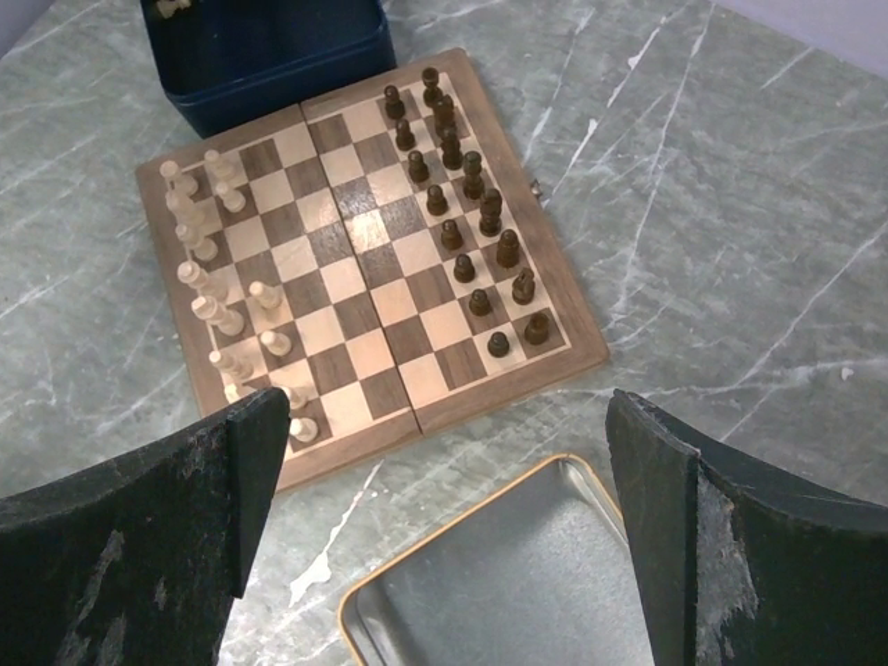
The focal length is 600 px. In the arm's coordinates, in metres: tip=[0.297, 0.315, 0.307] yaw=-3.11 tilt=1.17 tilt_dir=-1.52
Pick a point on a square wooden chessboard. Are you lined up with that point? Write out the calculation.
Square wooden chessboard: at (333, 235)
Where the gripper would land if lowered vertically: (480, 476)
Error right in the picture ≈ -0.111 m
Error up in the picture ≈ 0.178 m
Picture right, in the arm's axes = (cos(yaw), sin(yaw)) = (cos(-3.11), sin(-3.11)) = (-1.000, -0.032)
Picture up, in the arm's axes = (-sin(yaw), cos(yaw)) = (0.032, -1.000)
Move = error right * picture right + error up * picture up = -0.111 * (-1.000, -0.032) + 0.178 * (0.032, -1.000) = (0.117, -0.174) m
Goal = tip + move = (0.297, 0.315) + (0.117, -0.174) = (0.414, 0.141) m
Length of the move = sqrt(0.117^2 + (-0.174)^2) = 0.210 m
Lined up (within 0.02 m)? 0.210 >= 0.02, so no
